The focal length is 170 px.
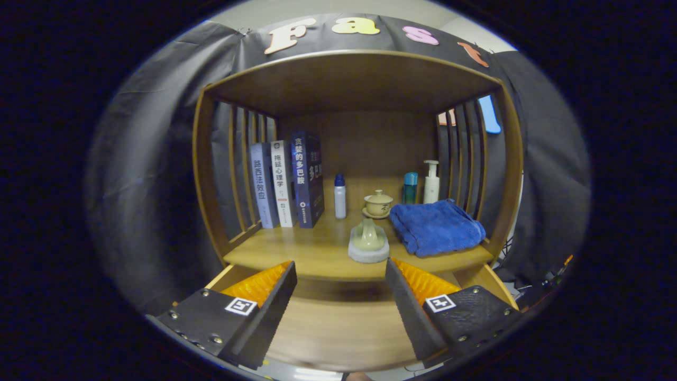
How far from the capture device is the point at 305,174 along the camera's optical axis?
0.392m

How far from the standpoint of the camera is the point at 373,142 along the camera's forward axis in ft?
1.668

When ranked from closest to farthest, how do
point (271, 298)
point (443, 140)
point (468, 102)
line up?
point (271, 298)
point (468, 102)
point (443, 140)

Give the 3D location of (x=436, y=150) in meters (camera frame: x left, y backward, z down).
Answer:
(-0.310, -0.489, -0.177)

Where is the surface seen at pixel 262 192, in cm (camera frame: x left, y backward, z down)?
(19.6, -39.3, -1.3)

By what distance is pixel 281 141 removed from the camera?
37.3cm

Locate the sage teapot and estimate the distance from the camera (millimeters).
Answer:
[378, 205], 441 millimeters

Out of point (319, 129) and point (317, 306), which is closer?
point (317, 306)

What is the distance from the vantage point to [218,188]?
56.7 centimetres

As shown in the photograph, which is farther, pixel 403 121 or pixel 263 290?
pixel 403 121

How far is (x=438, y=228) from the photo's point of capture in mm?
282

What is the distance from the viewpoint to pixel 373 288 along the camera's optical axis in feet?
1.134

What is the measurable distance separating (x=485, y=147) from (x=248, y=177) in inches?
21.00

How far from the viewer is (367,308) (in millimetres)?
285

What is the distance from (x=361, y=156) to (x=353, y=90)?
0.243m

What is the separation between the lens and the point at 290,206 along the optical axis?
0.422m

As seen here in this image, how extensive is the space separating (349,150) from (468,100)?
15.62 inches

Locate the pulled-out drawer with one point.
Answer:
(338, 331)

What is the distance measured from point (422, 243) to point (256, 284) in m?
0.260
